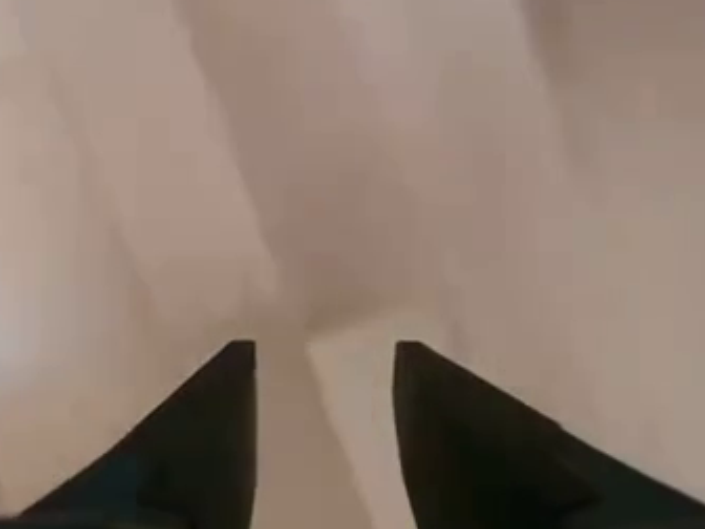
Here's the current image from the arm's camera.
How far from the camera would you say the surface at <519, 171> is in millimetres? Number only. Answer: 199
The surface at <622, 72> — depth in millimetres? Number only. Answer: 190
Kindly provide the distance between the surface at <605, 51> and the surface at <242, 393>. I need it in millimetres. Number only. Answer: 151
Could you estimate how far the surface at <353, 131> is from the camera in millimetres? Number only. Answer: 203
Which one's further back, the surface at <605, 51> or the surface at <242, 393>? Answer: surface at <605, 51>
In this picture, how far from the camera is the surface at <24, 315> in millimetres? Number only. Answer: 233
